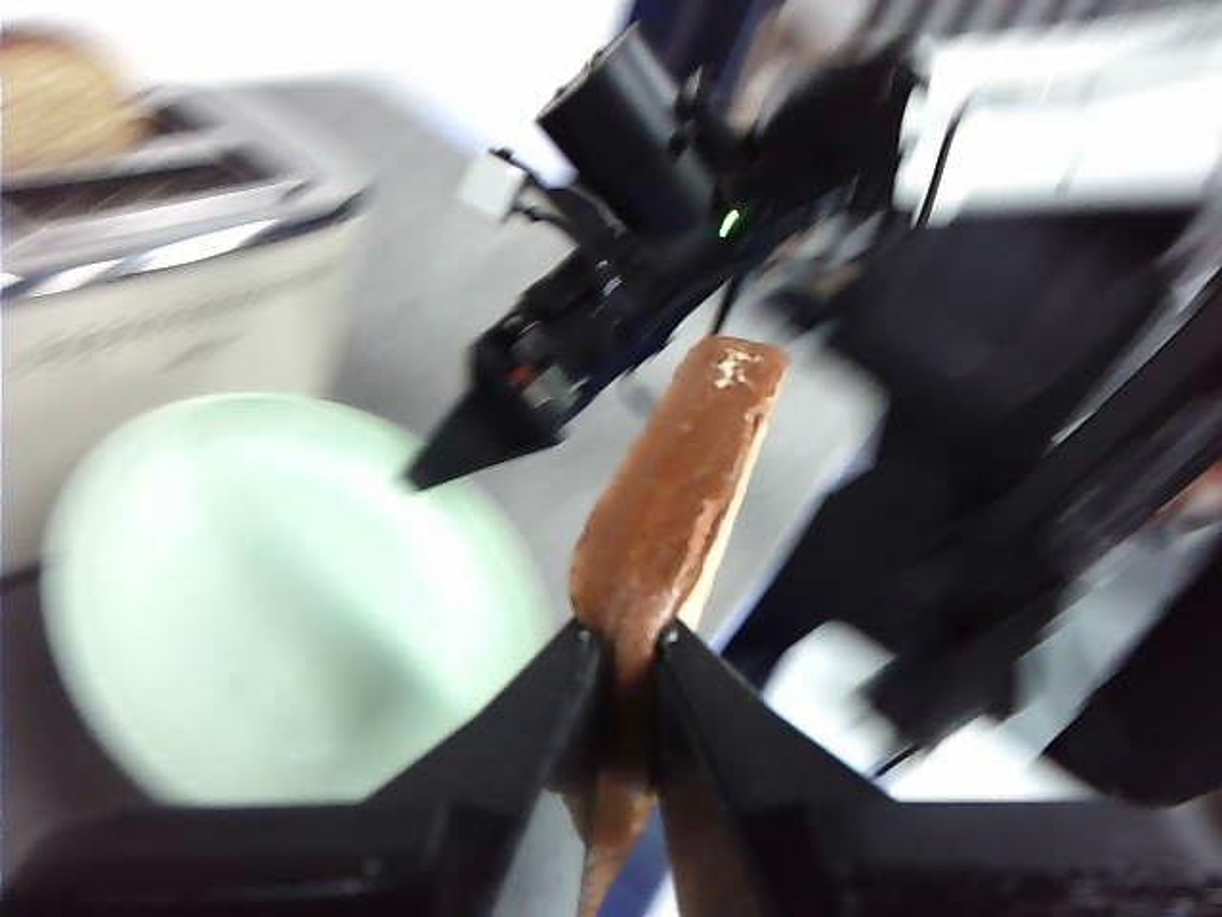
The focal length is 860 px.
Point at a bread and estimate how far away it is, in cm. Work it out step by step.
Pixel: (69, 113)
Edges: (72, 39), (74, 161)
Size in pixels = √((74 - 72)² + (161 - 39)²) = 122 px
True size ≈ 5.5 cm
Depth = focal length · true size / size in pixels = 860 · 5.5 / 122 = 38.8 cm
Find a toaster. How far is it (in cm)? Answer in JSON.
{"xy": [176, 268], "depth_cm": 38.2}
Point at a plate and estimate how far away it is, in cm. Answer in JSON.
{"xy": [277, 619], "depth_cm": 39.5}
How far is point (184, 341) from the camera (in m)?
0.409
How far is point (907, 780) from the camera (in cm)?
55.1
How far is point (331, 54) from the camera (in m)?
1.069
